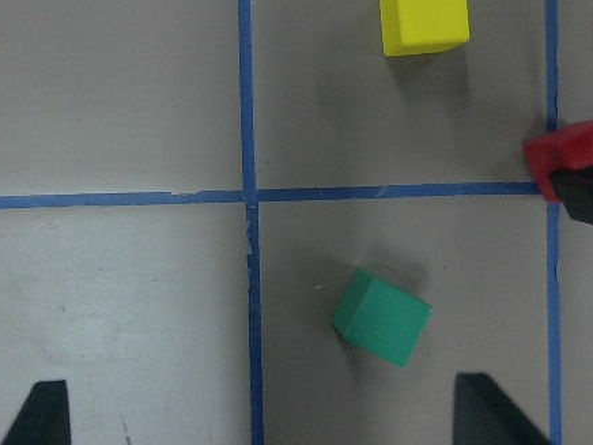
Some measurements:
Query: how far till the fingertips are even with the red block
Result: The approach depth from the fingertips to the red block is about 29.1 centimeters.
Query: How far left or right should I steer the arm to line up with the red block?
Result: With respect to the gripper tips, the lateral displacement of the red block is 25.4 centimeters right.
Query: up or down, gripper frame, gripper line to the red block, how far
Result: Aligning the fingers with the red block, as seen in the wrist camera, takes a vertical move of 4.1 centimeters up.
